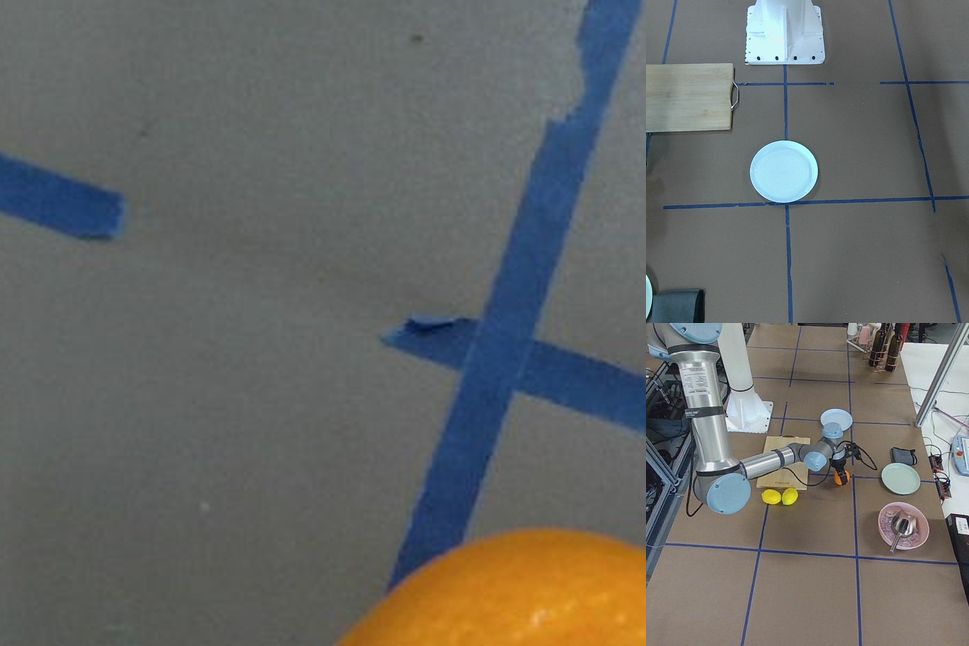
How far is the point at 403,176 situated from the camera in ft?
0.591

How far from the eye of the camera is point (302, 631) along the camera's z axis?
17.1cm

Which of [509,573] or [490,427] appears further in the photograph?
[490,427]

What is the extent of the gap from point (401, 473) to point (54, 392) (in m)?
0.061

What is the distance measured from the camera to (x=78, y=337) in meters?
0.181

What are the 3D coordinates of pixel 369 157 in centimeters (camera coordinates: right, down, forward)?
(0.8, -3.0, 18.1)

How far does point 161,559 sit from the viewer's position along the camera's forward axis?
174 mm

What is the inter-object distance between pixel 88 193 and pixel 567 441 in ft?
0.315

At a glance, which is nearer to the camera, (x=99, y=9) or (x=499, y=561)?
(x=499, y=561)

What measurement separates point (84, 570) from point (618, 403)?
95 millimetres

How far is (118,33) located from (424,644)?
0.123m

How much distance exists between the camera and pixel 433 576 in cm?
13.6

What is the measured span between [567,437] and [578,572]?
0.045m

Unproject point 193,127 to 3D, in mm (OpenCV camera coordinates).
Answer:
(-23, -36, 184)

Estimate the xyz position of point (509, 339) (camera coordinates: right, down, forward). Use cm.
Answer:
(3.3, 0.3, 17.4)

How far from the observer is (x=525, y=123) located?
180mm

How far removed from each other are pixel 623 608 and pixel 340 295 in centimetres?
7.6

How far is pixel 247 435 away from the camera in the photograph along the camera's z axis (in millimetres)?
176

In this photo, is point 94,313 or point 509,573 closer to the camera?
point 509,573

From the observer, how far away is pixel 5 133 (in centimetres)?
18.7

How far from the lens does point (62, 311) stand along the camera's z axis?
0.182 meters
